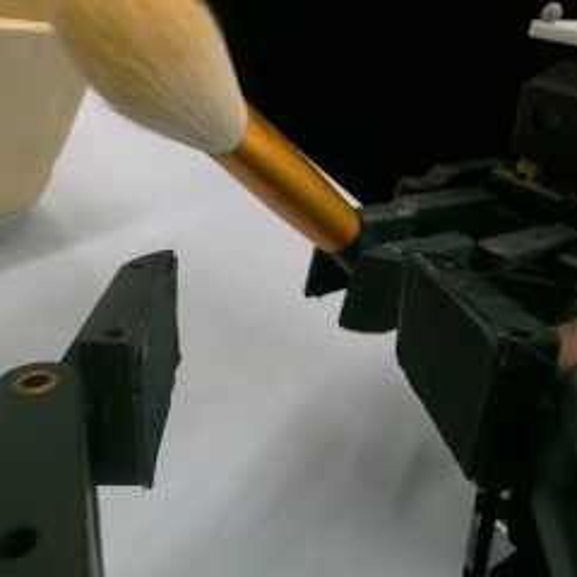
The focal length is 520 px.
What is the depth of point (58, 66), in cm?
21.6
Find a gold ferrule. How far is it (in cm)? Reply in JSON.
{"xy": [268, 164], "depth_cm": 13.3}
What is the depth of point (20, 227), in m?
0.279
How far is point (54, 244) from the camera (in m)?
0.284
